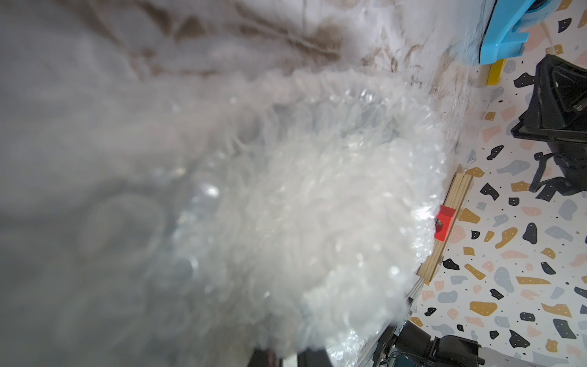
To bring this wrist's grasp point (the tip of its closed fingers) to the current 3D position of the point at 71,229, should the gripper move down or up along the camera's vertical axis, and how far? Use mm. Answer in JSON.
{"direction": "up", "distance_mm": 42}

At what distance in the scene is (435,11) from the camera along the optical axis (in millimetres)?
142

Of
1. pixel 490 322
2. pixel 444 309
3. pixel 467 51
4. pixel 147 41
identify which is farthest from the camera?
pixel 444 309

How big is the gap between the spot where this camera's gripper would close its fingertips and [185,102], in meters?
0.09

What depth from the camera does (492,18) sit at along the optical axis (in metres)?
0.26

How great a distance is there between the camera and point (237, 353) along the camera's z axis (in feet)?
0.25

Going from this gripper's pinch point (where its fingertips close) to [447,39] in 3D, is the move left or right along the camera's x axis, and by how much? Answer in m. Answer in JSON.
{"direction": "right", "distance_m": 0.132}

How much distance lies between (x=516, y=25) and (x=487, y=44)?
0.04 m

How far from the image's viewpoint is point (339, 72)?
0.09 metres

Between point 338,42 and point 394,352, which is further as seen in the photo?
point 394,352

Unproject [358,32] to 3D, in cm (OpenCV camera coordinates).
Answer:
(3.1, -6.5, 9.3)

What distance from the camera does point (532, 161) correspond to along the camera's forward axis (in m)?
0.52

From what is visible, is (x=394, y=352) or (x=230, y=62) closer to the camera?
(x=230, y=62)

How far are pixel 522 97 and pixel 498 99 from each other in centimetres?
4.3

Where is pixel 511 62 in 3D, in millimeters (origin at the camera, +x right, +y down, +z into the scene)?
(567, -299, 527)

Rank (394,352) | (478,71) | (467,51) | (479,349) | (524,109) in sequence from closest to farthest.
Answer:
1. (467,51)
2. (478,71)
3. (479,349)
4. (394,352)
5. (524,109)

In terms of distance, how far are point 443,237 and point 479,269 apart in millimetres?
302

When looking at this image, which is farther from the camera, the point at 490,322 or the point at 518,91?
the point at 490,322

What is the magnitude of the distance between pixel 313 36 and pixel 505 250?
0.78 m

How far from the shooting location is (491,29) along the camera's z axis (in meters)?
0.26

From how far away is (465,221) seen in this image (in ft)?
2.00

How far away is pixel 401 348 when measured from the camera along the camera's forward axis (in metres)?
0.43

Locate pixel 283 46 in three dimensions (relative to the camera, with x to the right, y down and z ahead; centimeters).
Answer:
(-0.2, -4.4, 6.8)

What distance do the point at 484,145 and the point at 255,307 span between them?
2.483ft

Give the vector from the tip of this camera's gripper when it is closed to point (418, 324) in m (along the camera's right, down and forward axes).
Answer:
(0.450, 0.400, 0.623)

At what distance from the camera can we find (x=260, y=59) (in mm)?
64
